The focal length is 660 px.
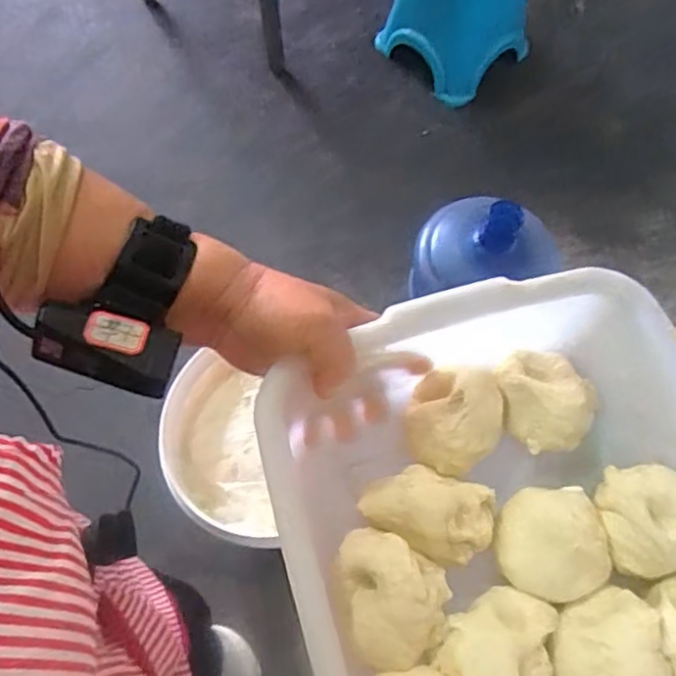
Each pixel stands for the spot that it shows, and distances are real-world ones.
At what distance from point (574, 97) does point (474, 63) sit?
10.59 inches

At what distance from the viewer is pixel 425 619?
37.0 centimetres

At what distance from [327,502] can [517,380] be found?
0.154m

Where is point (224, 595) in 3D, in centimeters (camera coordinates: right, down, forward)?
(-19.8, 45.2, 119.1)

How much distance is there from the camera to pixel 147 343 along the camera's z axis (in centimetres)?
34.4

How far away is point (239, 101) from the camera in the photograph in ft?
5.529

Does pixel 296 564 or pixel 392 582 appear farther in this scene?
pixel 392 582

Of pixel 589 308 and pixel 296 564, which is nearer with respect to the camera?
pixel 296 564

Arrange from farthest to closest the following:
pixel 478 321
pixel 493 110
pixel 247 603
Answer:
pixel 493 110 → pixel 247 603 → pixel 478 321

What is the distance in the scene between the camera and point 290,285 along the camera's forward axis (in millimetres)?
380

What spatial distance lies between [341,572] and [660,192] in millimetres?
1438

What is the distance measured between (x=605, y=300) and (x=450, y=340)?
0.358ft

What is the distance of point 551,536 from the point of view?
0.409 metres

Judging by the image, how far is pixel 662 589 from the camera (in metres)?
0.413

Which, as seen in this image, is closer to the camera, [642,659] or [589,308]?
[642,659]

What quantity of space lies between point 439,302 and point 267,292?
0.343ft

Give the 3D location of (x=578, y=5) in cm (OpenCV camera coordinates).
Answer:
(65.3, -90.4, 171.7)

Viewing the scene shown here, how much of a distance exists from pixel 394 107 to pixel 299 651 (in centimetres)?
123.4

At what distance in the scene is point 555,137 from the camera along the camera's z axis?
5.121 ft

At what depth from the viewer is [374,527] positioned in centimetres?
41.6

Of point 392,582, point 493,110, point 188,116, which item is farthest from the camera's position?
point 188,116

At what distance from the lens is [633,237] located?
1.466m

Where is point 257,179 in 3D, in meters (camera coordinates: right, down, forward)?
(-0.200, -0.393, 1.626)
